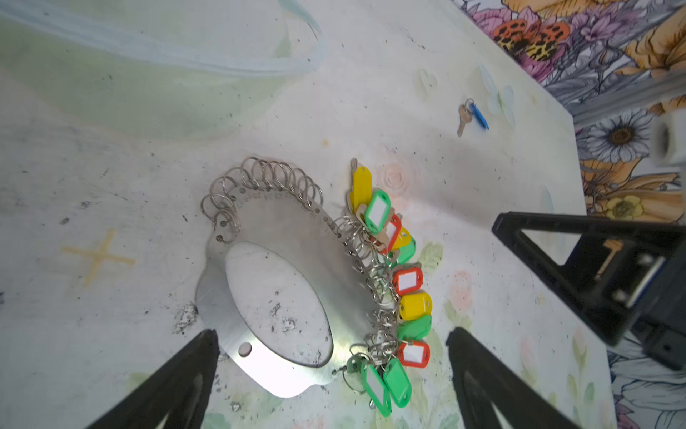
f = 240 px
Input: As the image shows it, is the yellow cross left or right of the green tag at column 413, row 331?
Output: left
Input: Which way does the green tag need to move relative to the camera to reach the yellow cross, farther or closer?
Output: closer
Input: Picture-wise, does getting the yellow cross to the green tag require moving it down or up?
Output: down
